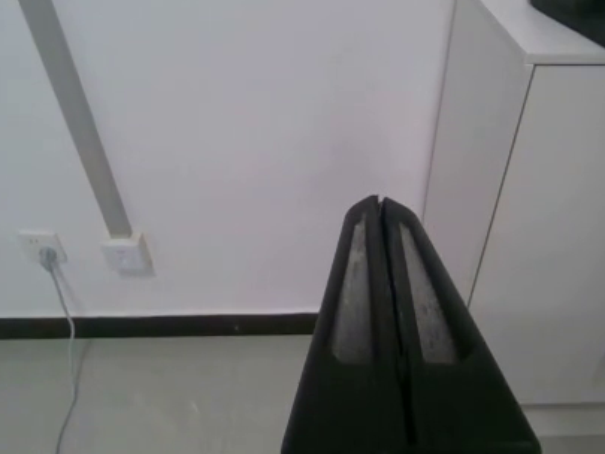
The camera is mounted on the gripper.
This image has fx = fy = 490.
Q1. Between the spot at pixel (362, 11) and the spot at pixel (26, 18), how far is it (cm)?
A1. Roughly 49.3cm.

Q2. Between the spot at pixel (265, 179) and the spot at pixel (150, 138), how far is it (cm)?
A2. Roughly 21.3cm.

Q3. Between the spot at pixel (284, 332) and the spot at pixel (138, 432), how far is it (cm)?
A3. Roughly 37.9cm.

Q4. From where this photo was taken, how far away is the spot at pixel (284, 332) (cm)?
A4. 117.7cm or so.

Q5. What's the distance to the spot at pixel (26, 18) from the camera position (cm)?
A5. Estimated at 73.1cm.

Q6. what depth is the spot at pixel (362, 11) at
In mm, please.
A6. The spot at pixel (362, 11) sits about 737mm away.

